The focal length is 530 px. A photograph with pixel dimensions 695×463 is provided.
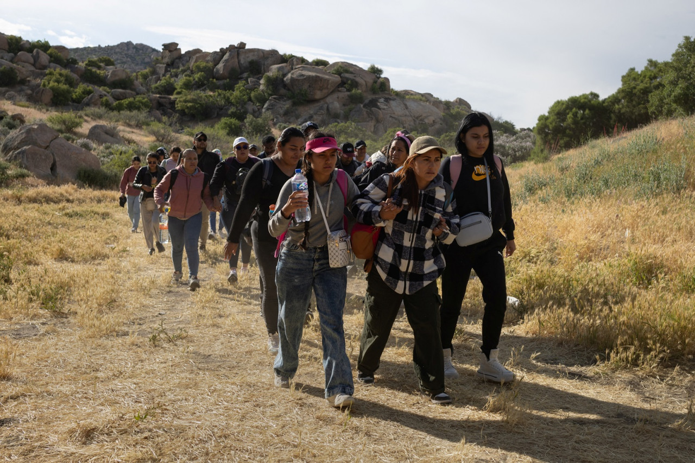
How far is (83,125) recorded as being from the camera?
1453 inches

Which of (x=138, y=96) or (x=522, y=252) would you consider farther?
(x=138, y=96)

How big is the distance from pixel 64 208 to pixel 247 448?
1459 centimetres

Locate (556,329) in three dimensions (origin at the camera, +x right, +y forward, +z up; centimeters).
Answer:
(232, 591, -109)

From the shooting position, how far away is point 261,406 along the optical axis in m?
4.07

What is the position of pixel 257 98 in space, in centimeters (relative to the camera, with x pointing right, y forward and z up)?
(-1038, 6097, 1528)

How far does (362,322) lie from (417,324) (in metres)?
2.35

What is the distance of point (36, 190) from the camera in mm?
17281

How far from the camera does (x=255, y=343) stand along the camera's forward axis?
227 inches

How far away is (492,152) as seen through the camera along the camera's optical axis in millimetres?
4551

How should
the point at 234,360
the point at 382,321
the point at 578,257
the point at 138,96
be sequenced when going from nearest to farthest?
the point at 382,321, the point at 234,360, the point at 578,257, the point at 138,96

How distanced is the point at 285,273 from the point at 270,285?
106cm

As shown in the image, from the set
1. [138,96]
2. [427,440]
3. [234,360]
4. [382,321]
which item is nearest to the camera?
[427,440]

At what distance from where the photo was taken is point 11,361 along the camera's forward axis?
4719mm

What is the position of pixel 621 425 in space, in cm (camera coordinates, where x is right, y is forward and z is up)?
(203, 393, -144)

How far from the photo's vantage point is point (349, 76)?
65688 millimetres

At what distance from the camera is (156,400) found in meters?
4.06

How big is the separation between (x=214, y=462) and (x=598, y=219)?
774 cm

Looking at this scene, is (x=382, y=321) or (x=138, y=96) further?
(x=138, y=96)

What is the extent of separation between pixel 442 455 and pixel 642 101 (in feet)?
110

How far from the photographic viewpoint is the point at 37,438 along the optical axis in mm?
3393

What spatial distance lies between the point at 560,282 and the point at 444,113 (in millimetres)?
67199
